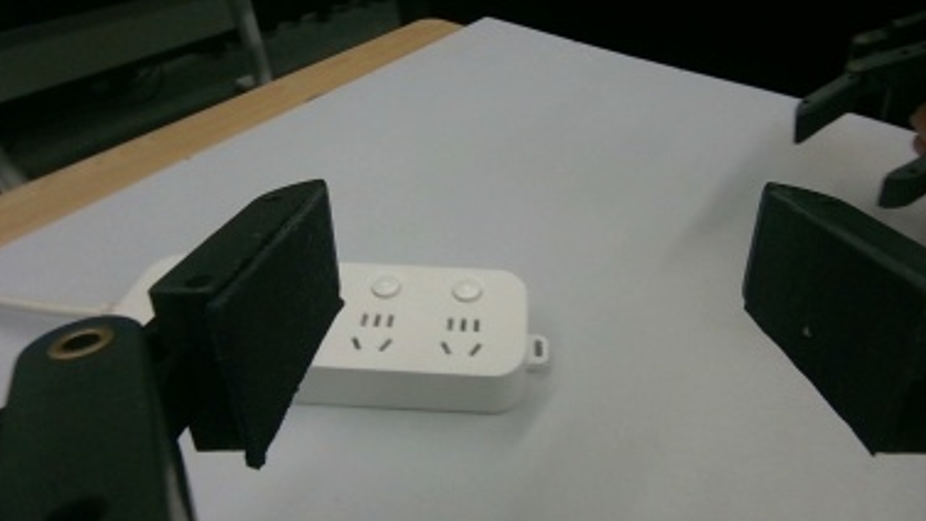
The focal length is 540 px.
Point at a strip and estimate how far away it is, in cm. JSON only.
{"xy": [438, 335], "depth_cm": 25.5}
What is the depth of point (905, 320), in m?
0.070
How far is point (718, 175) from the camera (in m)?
0.409
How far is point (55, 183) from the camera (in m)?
0.409
